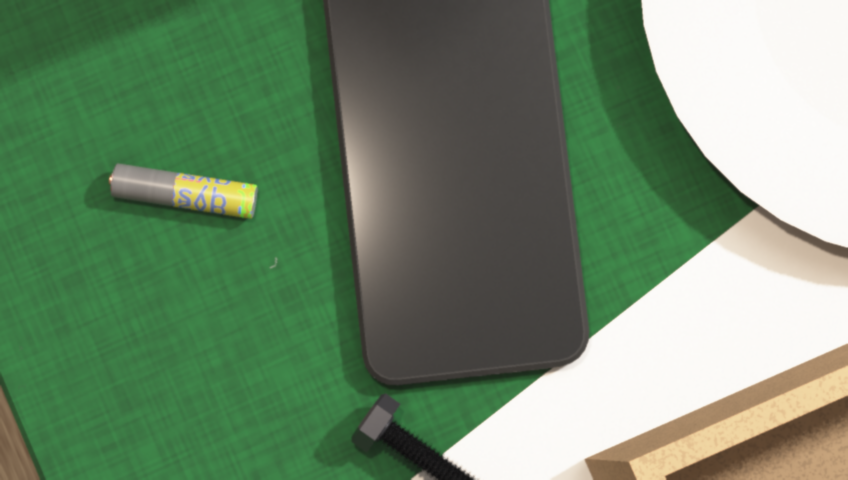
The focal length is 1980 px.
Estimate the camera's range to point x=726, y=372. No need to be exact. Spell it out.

six hundred twelve millimetres

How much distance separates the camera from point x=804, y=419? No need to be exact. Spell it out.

six hundred seven millimetres

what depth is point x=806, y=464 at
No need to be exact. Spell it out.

six hundred six millimetres

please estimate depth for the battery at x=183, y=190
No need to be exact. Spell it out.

six hundred five millimetres

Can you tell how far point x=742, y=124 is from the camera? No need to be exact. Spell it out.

six hundred seven millimetres

